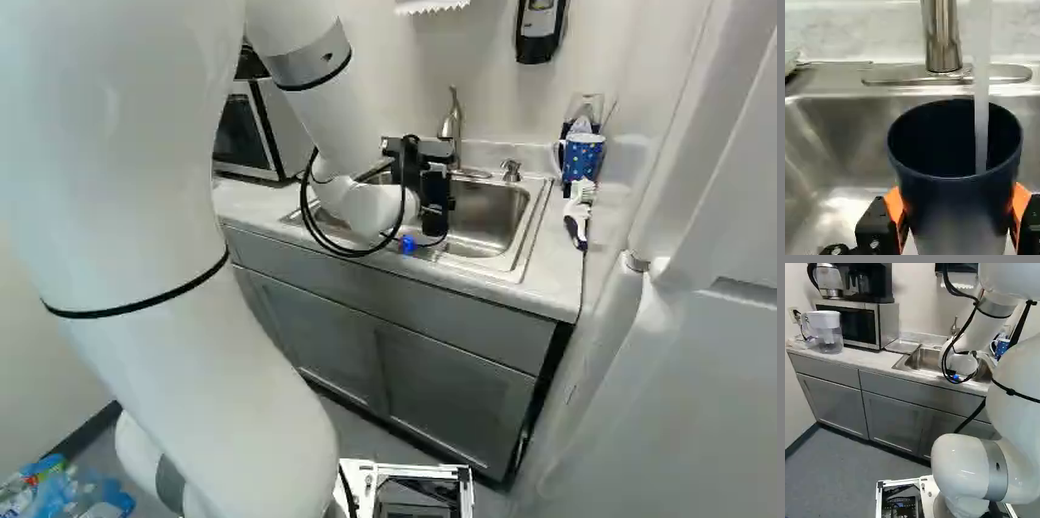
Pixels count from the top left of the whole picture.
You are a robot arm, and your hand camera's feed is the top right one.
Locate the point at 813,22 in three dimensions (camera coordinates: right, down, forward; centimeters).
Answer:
(-16.5, -18.0, 44.5)

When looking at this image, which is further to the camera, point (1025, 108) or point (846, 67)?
point (846, 67)

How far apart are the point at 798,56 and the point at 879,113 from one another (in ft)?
0.616

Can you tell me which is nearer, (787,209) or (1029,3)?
(1029,3)

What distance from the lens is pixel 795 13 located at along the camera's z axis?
444mm

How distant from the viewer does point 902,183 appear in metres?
0.104

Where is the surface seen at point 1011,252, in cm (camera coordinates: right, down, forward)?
(15.6, 20.0, 32.5)

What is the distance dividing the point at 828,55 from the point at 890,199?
0.394 metres

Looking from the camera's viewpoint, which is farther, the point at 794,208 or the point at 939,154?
the point at 794,208

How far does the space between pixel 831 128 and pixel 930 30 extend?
8.53 inches

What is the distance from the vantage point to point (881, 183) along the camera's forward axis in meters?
0.432

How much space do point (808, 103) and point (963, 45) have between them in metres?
0.261

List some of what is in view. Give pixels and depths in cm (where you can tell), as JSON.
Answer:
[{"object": "faucet post", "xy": [939, 13], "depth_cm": 27.5}, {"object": "cup", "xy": [953, 226]}]

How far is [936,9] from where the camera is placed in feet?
0.901

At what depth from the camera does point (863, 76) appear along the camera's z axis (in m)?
0.393

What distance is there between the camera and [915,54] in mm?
428

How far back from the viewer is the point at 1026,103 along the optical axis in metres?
0.299

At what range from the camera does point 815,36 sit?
1.500 feet
